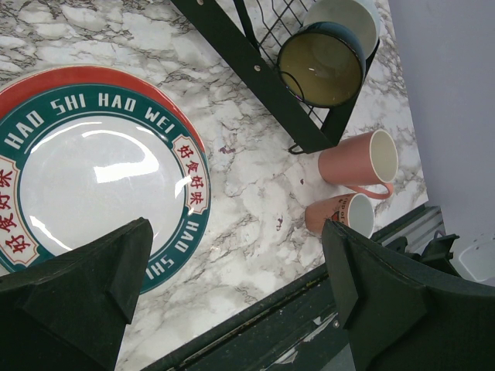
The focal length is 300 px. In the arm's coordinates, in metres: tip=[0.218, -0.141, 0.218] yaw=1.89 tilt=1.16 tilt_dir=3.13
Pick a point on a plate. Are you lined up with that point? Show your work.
Plate: pixel (100, 154)
Spot straight below the gripper: (120, 235)
Gap right in the picture ≈ -0.031 m
Gap up in the picture ≈ 0.076 m
Picture right, in the arm's axes = (cos(yaw), sin(yaw)) = (cos(1.89), sin(1.89)) = (-0.314, 0.949)
Picture up, in the arm's axes = (-sin(yaw), cos(yaw)) = (-0.949, -0.314)
Move = gap right × picture right + gap up × picture up = -0.031 × (-0.314, 0.949) + 0.076 × (-0.949, -0.314) = (-0.062, -0.053) m
Goal = tip + move = (0.218, -0.141) + (-0.062, -0.053) = (0.156, -0.194) m
Length of the move = √((-0.062)² + (-0.053)²) = 0.082 m
Lined up (within 0.02 m)? 0.082 ≥ 0.02, so no
